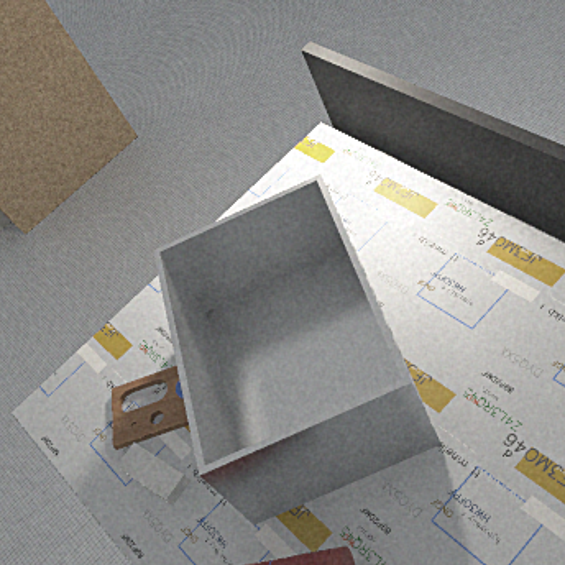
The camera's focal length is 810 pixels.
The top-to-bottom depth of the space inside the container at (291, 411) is 5.5 inches.
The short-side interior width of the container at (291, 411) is 8.6 inches.
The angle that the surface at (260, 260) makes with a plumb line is 0°.
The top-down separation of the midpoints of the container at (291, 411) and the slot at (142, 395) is 9.1 inches.
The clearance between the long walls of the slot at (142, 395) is 1.4 inches.
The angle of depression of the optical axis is 48°.
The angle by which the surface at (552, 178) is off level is 90°.
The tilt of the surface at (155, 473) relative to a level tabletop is 0°.
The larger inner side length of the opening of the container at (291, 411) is 12.5 inches.
